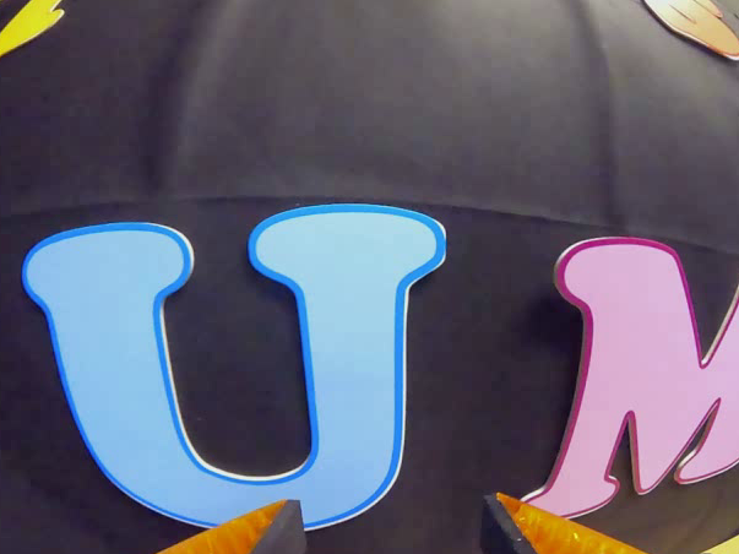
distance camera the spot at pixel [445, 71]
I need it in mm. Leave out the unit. 271
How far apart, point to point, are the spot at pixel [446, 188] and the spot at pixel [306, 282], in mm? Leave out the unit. 124
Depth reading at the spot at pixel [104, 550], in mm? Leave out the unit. 286
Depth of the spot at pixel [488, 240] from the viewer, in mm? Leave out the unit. 272
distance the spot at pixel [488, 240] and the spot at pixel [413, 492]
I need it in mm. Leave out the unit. 239
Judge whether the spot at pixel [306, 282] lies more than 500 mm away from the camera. no
